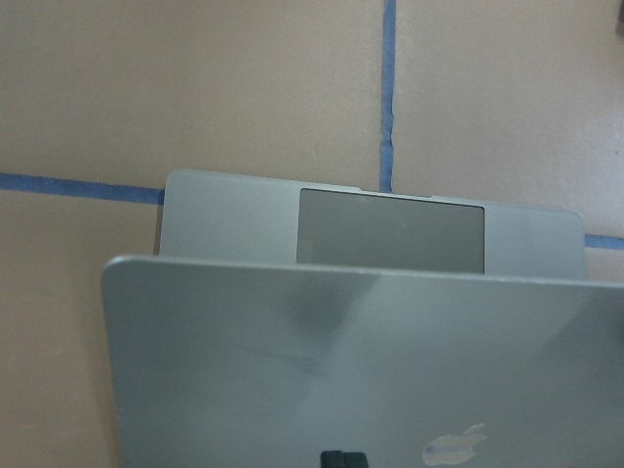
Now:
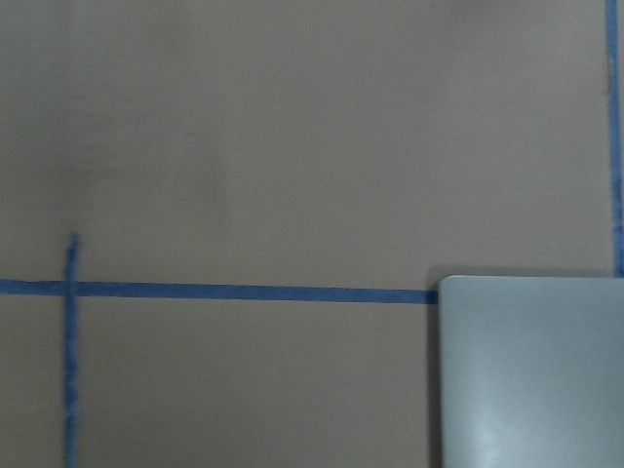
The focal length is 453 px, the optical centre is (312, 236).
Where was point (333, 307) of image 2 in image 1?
[40, 199]
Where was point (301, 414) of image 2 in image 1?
out of view
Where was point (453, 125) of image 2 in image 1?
[207, 16]
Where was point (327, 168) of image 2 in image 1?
[49, 43]
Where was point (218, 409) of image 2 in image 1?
out of view
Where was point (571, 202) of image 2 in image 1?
[337, 111]
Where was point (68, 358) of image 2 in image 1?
out of view
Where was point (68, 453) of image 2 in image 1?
out of view
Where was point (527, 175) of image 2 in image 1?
[289, 77]
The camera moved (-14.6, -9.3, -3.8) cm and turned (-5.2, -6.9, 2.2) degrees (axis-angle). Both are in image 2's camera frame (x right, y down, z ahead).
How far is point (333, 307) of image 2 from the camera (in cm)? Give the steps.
Match in image 1: (40, 199)
Lens distortion: small
Corrected for the turn = (40, 199) rotated by (5.2, 6.9, -2.2) degrees = (105, 170)
Parallax in x = 105 - 333 = -228 px
Pixels from centre = 105 - 312 = -207 px
Depth = (focal length × move right - pixels from centre × move ahead) / parallax = (453 × (-14.6) - (-207) × (-3.8)) / (-228) = (-6613.8 - 786.6) / (-228) = -7400.4 / (-228) = 32.5 cm
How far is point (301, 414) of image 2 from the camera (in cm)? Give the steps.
Match in image 1: out of view, so can't triangulate
Depth ≈ 32.0 cm
